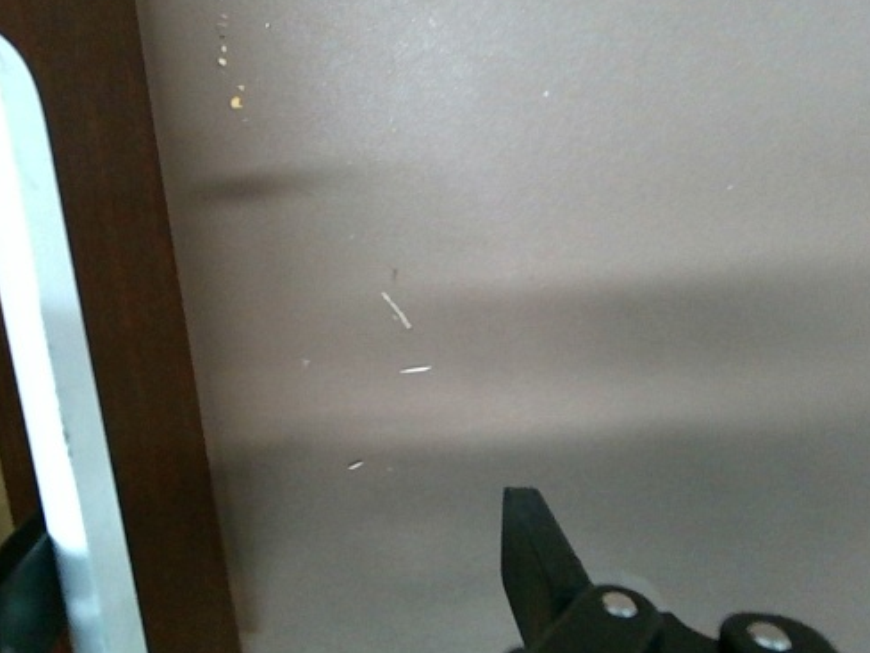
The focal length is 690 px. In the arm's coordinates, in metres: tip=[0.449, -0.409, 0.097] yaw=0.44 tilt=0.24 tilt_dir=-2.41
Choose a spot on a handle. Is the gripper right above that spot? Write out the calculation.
Handle: pixel (36, 341)
Spot straight below the gripper: (380, 359)
Error right in the image ≈ -0.034 m
Error up in the image ≈ 0.052 m
Image right, in the arm's axes = (cos(yaw), sin(yaw)) = (cos(0.44), sin(0.44)) = (0.905, 0.426)
Image up, in the arm's axes = (-sin(yaw), cos(yaw)) = (-0.426, 0.905)
Move = error right * image right + error up * image up = -0.034 * (0.905, 0.426) + 0.052 * (-0.426, 0.905) = (-0.053, 0.033) m
Target = tip + move = (0.449, -0.409) + (-0.053, 0.033) = (0.396, -0.376) m
Distance to move = sqrt((-0.053)^2 + 0.033^2) = 0.062 m
Lined up (within 0.02 m)? 0.062 >= 0.02, so no
